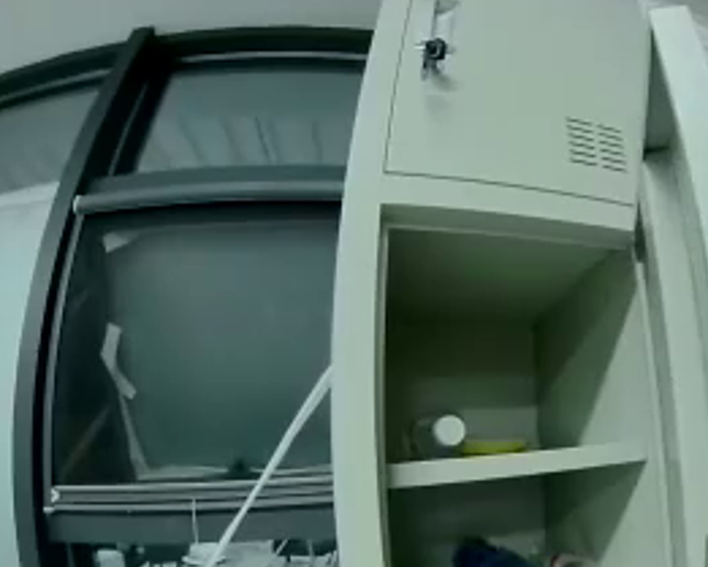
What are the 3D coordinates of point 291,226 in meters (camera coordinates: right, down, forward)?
(-0.171, -0.154, 1.230)

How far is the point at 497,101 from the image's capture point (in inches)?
15.62

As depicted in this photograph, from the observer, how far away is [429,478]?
29.4cm

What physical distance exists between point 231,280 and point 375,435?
0.984m

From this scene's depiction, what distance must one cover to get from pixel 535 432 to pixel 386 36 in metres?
0.595

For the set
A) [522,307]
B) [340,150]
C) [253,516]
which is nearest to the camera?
[522,307]

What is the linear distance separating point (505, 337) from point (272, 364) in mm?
655

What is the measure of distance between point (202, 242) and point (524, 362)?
0.956m

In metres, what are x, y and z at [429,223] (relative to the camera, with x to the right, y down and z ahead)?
(0.063, -0.053, 0.370)

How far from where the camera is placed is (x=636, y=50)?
43.7 centimetres

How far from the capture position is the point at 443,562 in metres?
0.559

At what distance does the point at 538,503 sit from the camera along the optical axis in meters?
0.571

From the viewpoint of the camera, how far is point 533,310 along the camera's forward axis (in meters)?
0.598

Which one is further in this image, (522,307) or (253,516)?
(253,516)

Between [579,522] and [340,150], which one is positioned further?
[340,150]

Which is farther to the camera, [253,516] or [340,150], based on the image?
[340,150]

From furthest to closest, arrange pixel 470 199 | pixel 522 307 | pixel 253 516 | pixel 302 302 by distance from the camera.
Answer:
1. pixel 302 302
2. pixel 253 516
3. pixel 522 307
4. pixel 470 199

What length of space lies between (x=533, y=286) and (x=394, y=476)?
31.5cm

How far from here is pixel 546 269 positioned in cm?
44.1

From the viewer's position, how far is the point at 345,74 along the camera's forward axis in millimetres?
1527

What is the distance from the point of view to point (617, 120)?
0.386m

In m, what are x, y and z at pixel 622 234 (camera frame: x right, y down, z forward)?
(0.246, -0.060, 0.340)

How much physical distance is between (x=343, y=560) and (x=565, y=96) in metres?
0.478
